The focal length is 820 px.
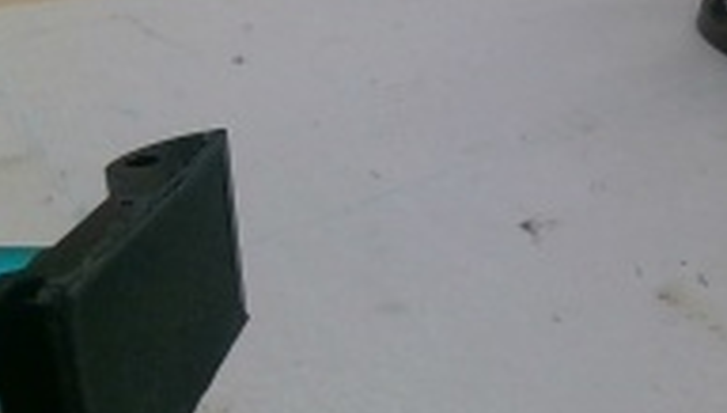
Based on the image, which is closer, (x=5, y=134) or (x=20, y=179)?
(x=20, y=179)

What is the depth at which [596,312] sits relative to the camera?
236mm

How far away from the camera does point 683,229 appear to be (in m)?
0.271

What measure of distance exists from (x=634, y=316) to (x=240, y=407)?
0.373 ft

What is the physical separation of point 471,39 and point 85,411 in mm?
343

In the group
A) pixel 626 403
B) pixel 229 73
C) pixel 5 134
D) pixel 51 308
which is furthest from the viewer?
pixel 229 73

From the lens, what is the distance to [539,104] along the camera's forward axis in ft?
1.122

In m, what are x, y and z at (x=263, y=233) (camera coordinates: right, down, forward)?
(-0.030, 0.008, 0.263)

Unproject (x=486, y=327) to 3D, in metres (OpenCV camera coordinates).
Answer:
(0.035, 0.034, 0.231)

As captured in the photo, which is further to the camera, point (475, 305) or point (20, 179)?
point (20, 179)

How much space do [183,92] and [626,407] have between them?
0.693ft

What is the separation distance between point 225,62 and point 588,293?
0.626 ft

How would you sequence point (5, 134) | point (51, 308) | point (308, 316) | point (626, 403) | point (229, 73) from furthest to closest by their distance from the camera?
point (229, 73)
point (5, 134)
point (308, 316)
point (626, 403)
point (51, 308)

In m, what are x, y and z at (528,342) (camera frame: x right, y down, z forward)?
(0.046, 0.038, 0.226)

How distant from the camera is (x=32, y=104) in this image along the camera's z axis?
322 mm

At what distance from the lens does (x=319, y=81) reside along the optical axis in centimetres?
34.7

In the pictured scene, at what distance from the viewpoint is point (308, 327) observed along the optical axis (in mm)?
230

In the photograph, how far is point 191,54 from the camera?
0.363 m

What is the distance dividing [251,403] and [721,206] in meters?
0.180

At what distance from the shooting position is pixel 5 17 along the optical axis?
38.1 cm

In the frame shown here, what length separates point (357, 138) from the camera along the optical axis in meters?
0.313

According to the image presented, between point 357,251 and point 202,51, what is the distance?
0.498 ft
